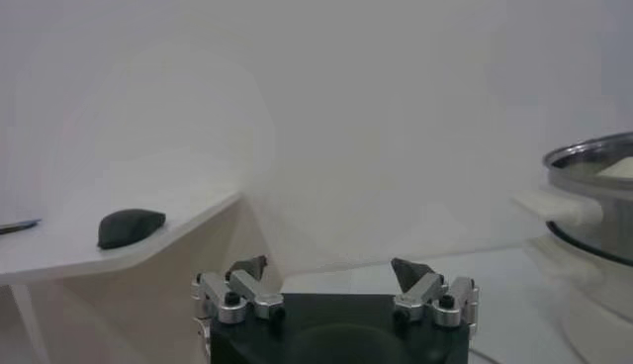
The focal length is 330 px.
Seen from the camera, of the spot at (525, 230) and the spot at (6, 232) the further one is the spot at (6, 232).
The range from the camera to the spot at (50, 210) is 774 millimetres.
From the viewpoint of this photo, the spot at (156, 59) is 657 millimetres away.
